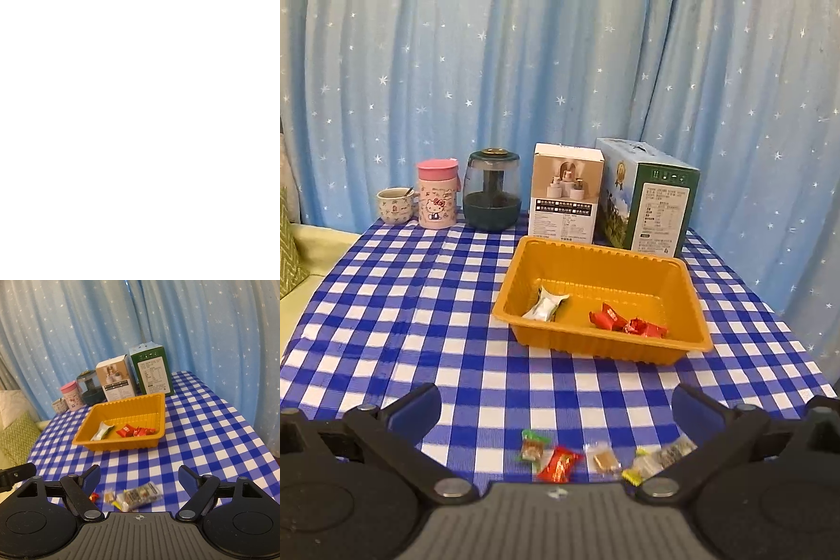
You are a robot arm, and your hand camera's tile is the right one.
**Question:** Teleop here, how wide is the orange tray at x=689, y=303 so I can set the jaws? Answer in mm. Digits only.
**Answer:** 275

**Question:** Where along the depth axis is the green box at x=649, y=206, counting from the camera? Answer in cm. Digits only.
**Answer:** 60.3

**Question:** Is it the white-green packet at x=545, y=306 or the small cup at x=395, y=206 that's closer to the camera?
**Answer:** white-green packet

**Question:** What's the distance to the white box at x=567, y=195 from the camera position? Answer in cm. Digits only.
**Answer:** 66.6

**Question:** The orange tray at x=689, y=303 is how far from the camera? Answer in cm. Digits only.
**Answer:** 48.0

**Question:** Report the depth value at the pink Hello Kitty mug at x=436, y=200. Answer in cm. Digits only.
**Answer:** 69.5

